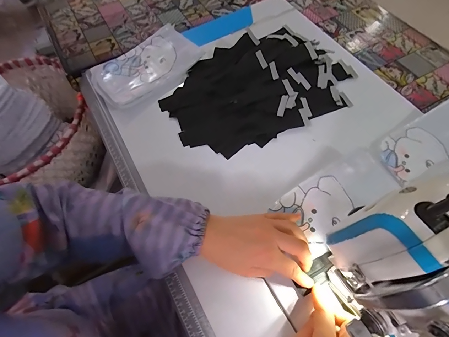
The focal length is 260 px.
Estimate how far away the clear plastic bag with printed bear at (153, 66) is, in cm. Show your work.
Edges: (100, 95), (192, 42)
Real span ≈ 22.1 cm
Span in pixels = √((192 - 100)² + (95 - 42)²) = 106 px
Distance from the camera = focal length × real span / span in pixels = 260 × 22.1 / 106 = 54.2 cm
